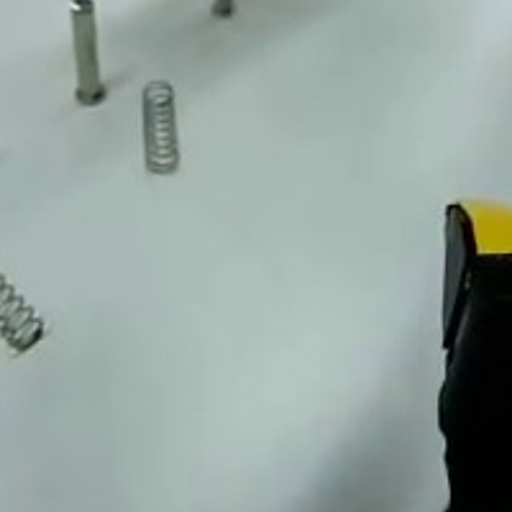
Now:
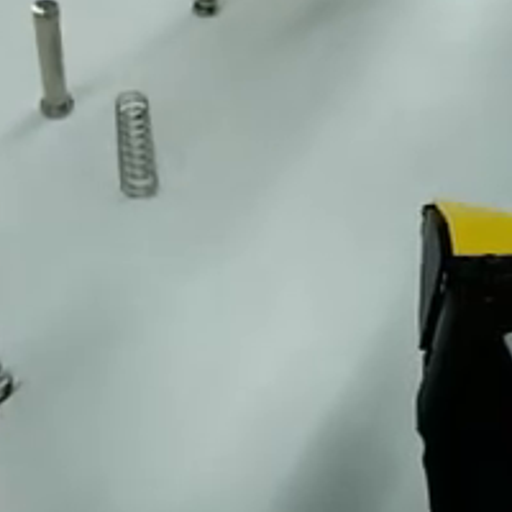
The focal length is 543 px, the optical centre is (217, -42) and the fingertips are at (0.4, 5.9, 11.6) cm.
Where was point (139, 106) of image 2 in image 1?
[165, 93]
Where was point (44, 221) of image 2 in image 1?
[77, 197]
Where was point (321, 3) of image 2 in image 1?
[336, 4]
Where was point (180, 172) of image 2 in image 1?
[201, 153]
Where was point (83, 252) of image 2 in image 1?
[112, 221]
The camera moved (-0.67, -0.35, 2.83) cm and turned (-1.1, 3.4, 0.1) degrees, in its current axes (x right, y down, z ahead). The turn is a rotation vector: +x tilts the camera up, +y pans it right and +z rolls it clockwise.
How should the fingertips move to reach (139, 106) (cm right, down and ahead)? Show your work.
In image 1: (165, 93)
Lens distortion: small
Without the rotation = (165, 93) rotated by (1.1, -3.4, -0.1) degrees = (133, 83)
Parallax in y = 83 - 106 = -23 px
Pixels from centre = 83 - (-42) = 125 px
Depth = (focal length * move down - pixels from centre * move ahead) / parallax = (543 * (-0.35) - 125 * 2.83) / (-23) = (-190.05 - 353.75) / (-23) = -543.8 / (-23) = 23.6 cm
Right of the camera ~ -3.5 cm
Down from the camera ~ 6.7 cm
Offset = (right, down, depth) - fingertips = (-3.5, 6.7, 23.6) - (0.4, 5.9, 11.6) = (-3.9, 0.8, 12.0) cm
Is that point where the fingertips would close? no
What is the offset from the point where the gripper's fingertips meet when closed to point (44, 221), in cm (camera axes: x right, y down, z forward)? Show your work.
In image 1: (77, 197)
Lens distortion: too large to triangulate
Depth ~ 18.8 cm
Right of the camera ~ -6.8 cm
Down from the camera ~ 10.3 cm
Offset = (right, down, depth) - fingertips = (-6.8, 10.3, 18.8) - (0.4, 5.9, 11.6) = (-7.2, 4.4, 7.2) cm
Is that point where the fingertips would close? no
